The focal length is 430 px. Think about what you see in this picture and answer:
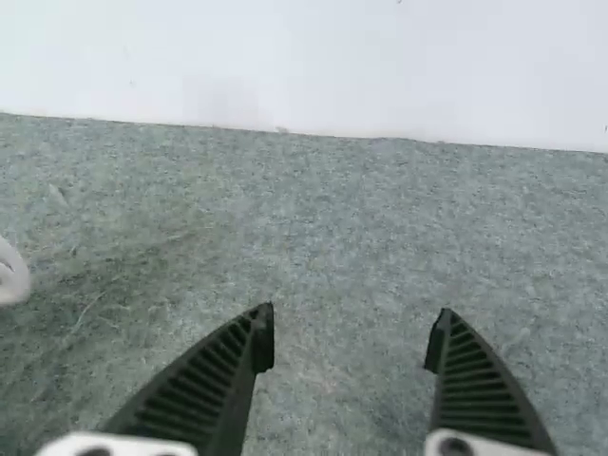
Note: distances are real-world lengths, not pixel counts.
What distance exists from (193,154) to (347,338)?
22.1cm

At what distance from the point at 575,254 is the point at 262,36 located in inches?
11.86

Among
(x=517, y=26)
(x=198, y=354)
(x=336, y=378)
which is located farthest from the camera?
(x=517, y=26)

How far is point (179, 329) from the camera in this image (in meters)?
0.268

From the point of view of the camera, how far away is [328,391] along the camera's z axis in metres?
0.246

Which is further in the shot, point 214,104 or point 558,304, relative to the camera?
point 214,104

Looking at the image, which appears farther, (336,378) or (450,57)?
(450,57)

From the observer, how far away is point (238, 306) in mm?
278

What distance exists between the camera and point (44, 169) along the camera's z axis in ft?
1.223

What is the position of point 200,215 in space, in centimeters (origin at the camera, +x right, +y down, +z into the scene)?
(-8.5, -1.0, 32.9)

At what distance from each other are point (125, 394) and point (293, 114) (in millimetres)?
279

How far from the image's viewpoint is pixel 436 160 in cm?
37.2

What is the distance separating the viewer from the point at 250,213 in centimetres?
32.9

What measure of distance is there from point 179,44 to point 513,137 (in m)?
0.313

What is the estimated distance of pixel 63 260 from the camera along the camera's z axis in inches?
11.88

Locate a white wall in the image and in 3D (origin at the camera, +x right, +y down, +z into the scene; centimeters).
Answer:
(304, 57), at (-0.7, -15.1, 37.8)

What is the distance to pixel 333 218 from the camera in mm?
325

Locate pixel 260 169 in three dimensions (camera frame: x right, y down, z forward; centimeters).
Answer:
(-4.4, -5.0, 36.5)
